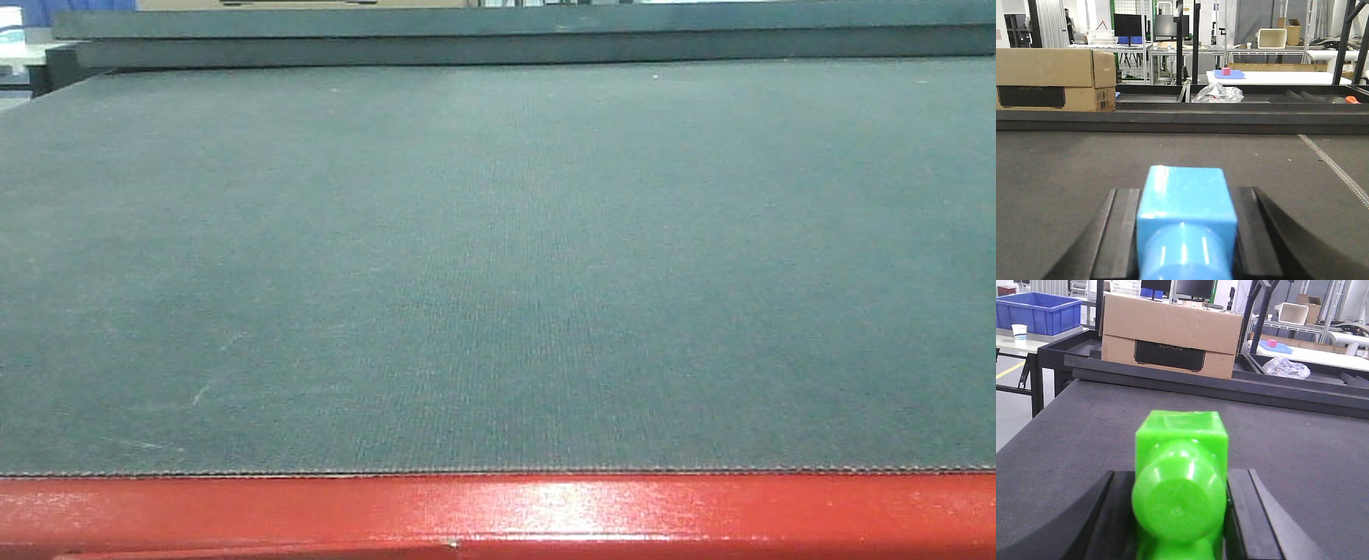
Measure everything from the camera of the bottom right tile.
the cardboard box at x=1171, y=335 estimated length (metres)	0.45
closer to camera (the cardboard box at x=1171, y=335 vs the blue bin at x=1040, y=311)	cardboard box
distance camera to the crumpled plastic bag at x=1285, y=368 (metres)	1.66
